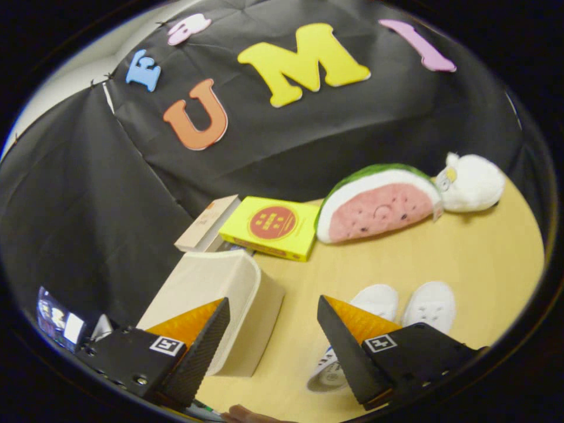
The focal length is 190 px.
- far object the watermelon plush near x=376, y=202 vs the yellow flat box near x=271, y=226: the yellow flat box
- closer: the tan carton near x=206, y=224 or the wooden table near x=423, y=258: the wooden table
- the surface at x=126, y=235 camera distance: 72.7 cm
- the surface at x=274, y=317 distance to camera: 30.6 cm
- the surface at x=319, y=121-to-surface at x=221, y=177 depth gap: 25.8 cm
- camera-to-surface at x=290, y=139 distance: 56.8 cm
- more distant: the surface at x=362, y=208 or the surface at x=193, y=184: the surface at x=193, y=184
